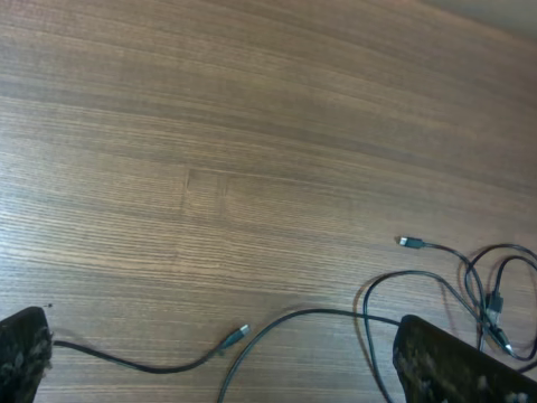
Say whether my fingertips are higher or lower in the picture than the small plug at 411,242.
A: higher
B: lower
B: lower

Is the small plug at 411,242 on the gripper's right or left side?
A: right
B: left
A: right

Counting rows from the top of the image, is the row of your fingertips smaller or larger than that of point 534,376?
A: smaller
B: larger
A: smaller

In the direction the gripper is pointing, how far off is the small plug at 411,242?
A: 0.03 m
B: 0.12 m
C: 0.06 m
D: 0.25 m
D: 0.25 m

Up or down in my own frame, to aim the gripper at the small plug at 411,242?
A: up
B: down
B: down

